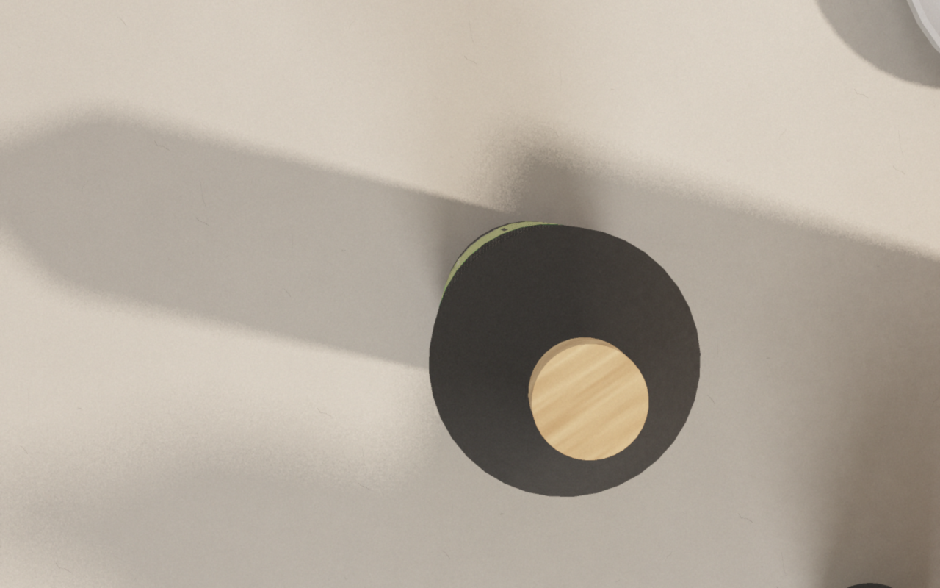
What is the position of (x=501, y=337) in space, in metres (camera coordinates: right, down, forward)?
(0.009, 0.013, 0.341)

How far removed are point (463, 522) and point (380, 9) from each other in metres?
0.270

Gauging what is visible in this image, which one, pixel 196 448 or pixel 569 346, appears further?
pixel 196 448

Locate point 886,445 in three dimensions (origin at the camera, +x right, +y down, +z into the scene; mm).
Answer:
(219, 80, 616)

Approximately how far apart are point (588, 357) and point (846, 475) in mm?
368

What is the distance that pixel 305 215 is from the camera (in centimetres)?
60.6

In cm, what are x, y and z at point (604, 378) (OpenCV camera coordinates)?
(3.4, 2.2, 29.9)

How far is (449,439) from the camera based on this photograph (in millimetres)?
615

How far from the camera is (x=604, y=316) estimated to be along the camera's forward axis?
1.091 ft

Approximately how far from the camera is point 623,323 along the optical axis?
1.097 feet

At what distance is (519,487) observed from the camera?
0.379m

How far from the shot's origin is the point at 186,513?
0.617 metres

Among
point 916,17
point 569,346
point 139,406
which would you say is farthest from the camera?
point 139,406

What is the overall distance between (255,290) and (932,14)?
370 mm

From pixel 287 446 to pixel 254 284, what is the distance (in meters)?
0.087

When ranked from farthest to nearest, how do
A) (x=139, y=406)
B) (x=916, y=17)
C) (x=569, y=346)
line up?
(x=139, y=406) > (x=916, y=17) > (x=569, y=346)

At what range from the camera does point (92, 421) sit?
0.614 meters

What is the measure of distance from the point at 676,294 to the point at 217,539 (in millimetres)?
342

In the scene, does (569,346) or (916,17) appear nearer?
(569,346)

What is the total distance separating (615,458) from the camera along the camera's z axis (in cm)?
34.9

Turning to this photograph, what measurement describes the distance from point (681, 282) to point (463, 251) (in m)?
0.115

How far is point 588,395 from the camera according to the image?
29.9 centimetres
